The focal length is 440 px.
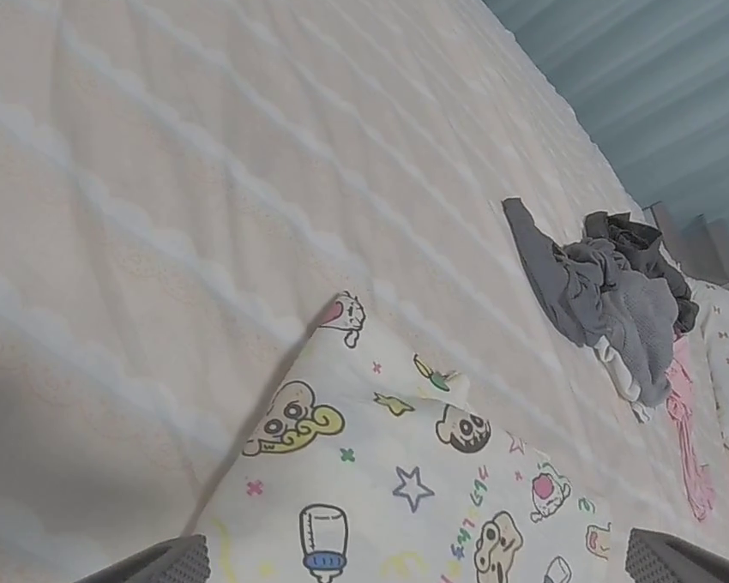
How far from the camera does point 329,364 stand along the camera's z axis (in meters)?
0.24

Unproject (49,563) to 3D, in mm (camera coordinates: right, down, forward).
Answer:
(-127, 103, 138)

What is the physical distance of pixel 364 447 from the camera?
209mm

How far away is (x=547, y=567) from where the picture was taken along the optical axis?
0.853 ft

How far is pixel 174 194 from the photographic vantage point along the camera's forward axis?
0.817ft

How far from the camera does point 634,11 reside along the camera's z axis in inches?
43.45

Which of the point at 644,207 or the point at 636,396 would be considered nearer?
the point at 636,396

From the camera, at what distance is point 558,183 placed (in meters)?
0.72

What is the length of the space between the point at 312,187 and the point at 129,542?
0.25m

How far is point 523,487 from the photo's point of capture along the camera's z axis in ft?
0.88

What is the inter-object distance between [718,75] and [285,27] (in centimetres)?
156.4

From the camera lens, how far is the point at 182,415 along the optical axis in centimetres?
20.3

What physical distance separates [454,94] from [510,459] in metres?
0.49

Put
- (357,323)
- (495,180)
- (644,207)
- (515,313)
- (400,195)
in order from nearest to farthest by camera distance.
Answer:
(357,323), (400,195), (515,313), (495,180), (644,207)

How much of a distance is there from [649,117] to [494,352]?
1.50 metres

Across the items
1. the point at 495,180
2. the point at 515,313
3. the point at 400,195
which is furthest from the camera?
the point at 495,180

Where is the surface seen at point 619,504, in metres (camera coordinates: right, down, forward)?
(0.312, 0.262, 0.457)

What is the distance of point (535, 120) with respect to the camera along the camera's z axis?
82.1 centimetres

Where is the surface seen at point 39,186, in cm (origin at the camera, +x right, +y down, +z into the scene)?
(-16.3, -5.4, 19.6)

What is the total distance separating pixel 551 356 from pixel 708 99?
1.47 metres

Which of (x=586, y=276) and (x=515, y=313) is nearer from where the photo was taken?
(x=515, y=313)

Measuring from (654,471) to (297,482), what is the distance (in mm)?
641

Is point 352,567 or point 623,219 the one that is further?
point 623,219
